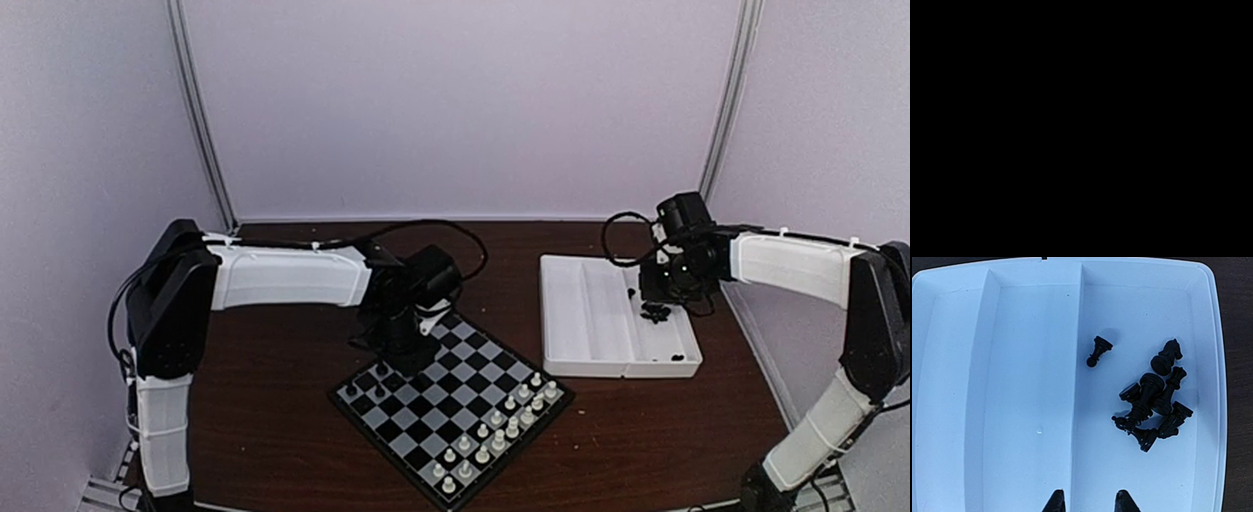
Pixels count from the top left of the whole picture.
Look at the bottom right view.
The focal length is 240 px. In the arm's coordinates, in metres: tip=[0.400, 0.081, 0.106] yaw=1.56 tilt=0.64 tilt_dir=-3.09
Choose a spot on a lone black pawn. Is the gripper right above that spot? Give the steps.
Lone black pawn: at (1099, 351)
Where the gripper would land: (1095, 467)
Gap right in the picture: about 0.004 m
Gap up in the picture: about 0.091 m
Picture right, in the arm's axes = (cos(yaw), sin(yaw)) = (cos(1.56), sin(1.56)) = (0.011, 1.000)
Picture up, in the arm's axes = (-sin(yaw), cos(yaw)) = (-1.000, 0.011)
Move = gap right * picture right + gap up * picture up = 0.004 * (0.011, 1.000) + 0.091 * (-1.000, 0.011) = (-0.091, 0.005) m
New position = tip + move = (0.400, 0.081) + (-0.091, 0.005) = (0.309, 0.086) m
Distance to move = sqrt((-0.091)^2 + 0.005^2) = 0.091 m
Lined up (within 0.02 m)? 0.091 >= 0.02, so no
